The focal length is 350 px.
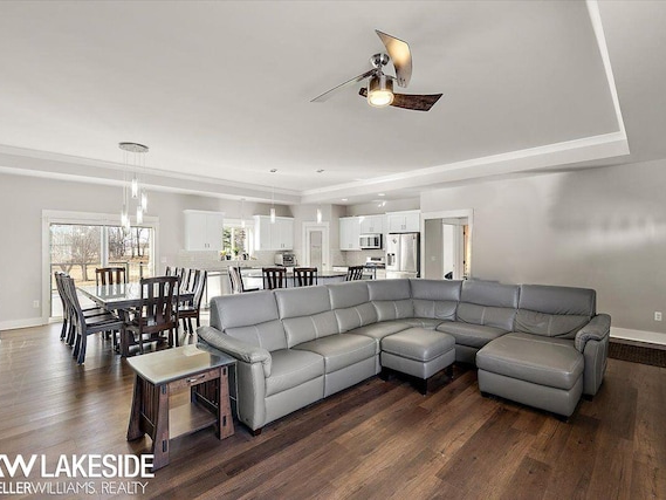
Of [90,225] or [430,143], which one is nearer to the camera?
[430,143]

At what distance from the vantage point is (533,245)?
568 centimetres

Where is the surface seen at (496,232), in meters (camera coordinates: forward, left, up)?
(6.11, -2.96, 0.32)

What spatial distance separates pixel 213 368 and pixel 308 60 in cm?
237

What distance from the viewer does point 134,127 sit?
13.7ft

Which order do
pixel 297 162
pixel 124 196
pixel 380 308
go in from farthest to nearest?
pixel 124 196 → pixel 297 162 → pixel 380 308

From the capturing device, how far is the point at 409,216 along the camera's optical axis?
8111mm

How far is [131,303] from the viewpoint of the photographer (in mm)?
4286

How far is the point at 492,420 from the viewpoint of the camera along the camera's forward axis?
2705 mm

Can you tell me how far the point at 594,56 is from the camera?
2.47 metres

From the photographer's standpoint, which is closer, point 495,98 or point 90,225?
point 495,98

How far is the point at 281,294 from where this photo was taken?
3.57 metres

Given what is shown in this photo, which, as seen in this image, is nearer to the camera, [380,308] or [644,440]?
[644,440]

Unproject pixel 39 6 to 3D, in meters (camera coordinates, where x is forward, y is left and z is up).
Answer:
(2.12, 1.72, 1.43)

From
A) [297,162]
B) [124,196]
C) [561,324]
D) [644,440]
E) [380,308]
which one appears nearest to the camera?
[644,440]

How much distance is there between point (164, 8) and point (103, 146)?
3698 mm

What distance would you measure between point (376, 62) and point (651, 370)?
430cm

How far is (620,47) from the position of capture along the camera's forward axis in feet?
6.47

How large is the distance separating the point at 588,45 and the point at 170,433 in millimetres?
3972

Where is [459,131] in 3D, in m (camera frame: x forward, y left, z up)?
(4.19, -1.56, 1.45)

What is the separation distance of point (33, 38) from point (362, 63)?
227 cm

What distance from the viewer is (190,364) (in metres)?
2.50

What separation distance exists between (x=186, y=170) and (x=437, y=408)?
5796 millimetres
